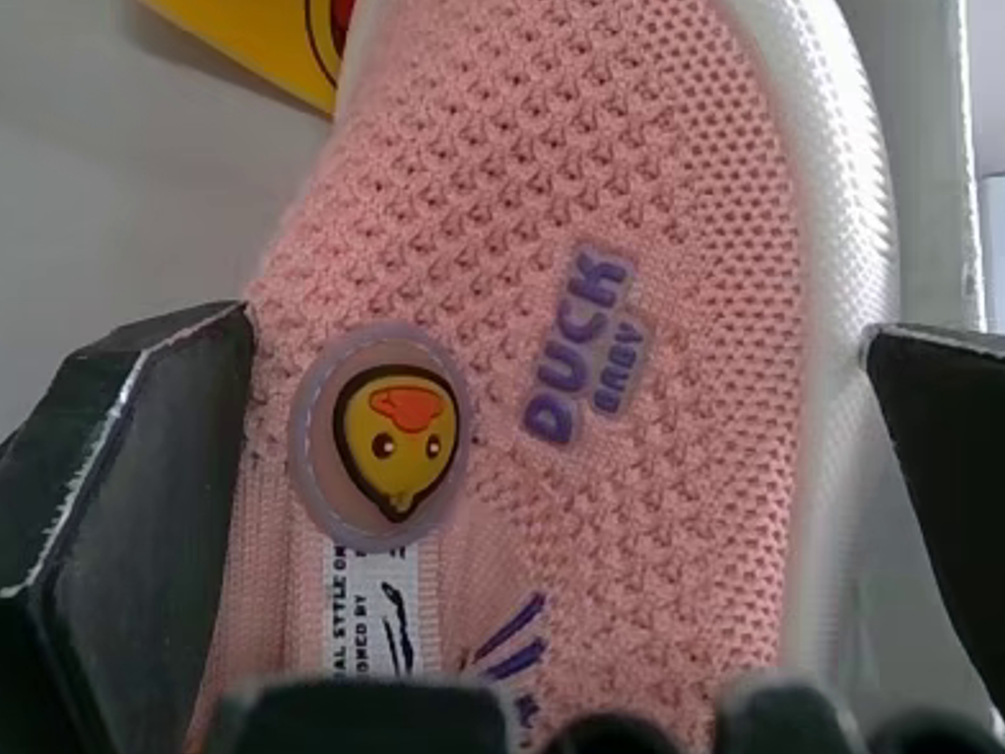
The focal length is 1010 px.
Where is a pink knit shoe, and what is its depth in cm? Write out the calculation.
Pixel: (565, 298)
Opposite edges: (269, 255), (865, 326)
Span in the image = sqrt((865 - 269)^2 + (326 - 255)^2) = 600 px
Physical span: about 6.3 cm
Distance from the camera = focal length * physical span / span in the image = 1010 * 6.3 / 600 = 10.6 cm
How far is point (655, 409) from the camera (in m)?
0.10
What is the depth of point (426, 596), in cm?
10.3
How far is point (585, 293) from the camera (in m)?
0.10
